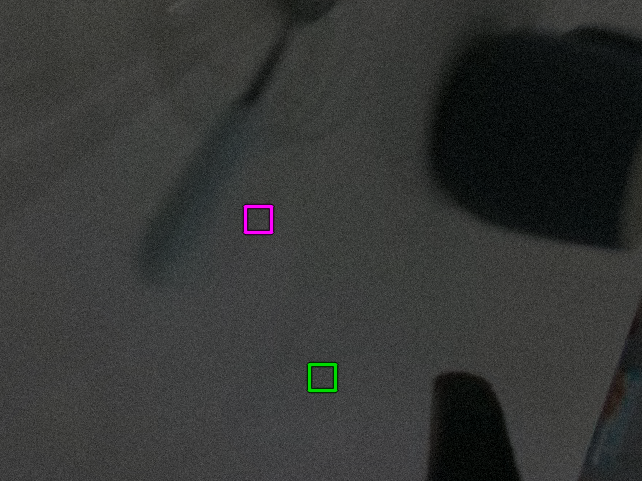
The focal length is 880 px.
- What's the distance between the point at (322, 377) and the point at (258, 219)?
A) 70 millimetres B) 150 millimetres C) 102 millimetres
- C)
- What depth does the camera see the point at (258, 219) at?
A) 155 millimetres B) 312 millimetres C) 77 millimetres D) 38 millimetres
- B)
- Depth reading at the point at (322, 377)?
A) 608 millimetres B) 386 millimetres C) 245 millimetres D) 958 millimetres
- B)
